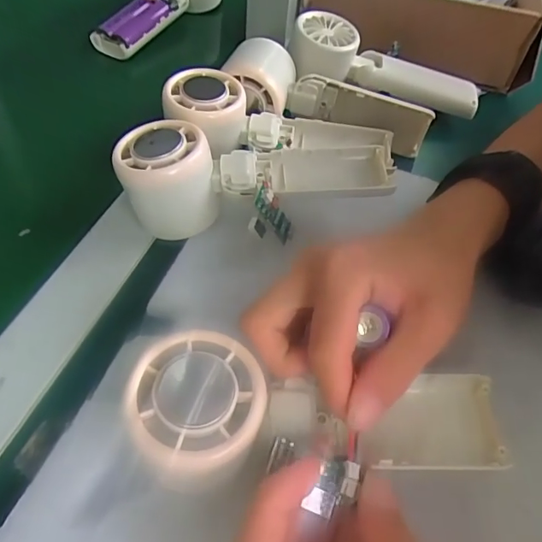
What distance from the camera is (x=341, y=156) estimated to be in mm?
313

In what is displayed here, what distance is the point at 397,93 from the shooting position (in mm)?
392

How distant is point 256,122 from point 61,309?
180 millimetres

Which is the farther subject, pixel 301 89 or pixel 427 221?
pixel 301 89

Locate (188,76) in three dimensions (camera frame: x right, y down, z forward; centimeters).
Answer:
(-5.6, -13.3, 32.6)

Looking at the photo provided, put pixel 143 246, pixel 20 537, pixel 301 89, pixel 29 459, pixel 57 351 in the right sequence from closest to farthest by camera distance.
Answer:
1. pixel 20 537
2. pixel 29 459
3. pixel 57 351
4. pixel 143 246
5. pixel 301 89

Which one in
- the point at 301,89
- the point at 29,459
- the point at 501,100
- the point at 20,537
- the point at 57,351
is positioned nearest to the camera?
the point at 20,537

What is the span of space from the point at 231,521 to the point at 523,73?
0.44m

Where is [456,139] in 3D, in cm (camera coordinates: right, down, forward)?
(16.3, -11.6, 41.5)

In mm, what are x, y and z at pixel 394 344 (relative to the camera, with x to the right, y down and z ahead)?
(53, 31, 206)

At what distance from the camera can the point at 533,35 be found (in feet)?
1.32

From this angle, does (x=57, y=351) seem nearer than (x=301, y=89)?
Yes

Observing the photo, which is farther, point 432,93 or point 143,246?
point 432,93

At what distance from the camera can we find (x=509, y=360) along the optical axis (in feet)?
0.89

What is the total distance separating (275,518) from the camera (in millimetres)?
162

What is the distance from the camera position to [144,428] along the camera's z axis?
0.604 ft

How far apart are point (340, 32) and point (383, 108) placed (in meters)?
0.08

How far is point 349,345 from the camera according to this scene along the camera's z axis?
0.658 feet

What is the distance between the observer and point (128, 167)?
27.5cm

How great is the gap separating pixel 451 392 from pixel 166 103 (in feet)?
0.81

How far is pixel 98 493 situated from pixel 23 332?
98 mm

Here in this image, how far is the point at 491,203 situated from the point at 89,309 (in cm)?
23.1

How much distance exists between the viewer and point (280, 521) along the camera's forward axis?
162 mm
